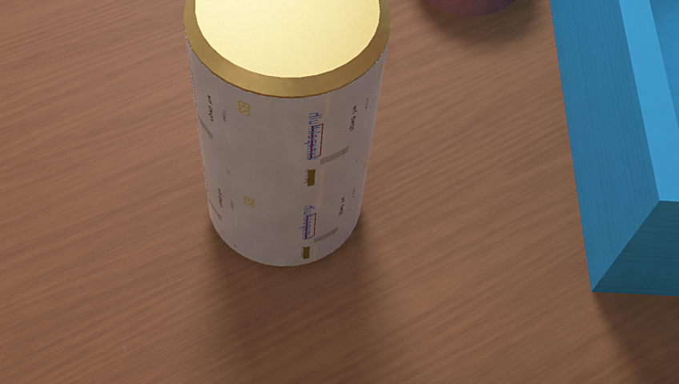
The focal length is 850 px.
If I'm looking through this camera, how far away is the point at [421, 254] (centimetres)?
36.2
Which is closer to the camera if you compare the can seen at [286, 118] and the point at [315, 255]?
can seen at [286, 118]
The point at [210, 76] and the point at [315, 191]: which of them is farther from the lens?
point at [315, 191]
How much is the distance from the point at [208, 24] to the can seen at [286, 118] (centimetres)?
3.8
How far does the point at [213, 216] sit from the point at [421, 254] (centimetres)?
9.0
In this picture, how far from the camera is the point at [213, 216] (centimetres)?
34.8
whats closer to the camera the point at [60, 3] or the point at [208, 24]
point at [208, 24]
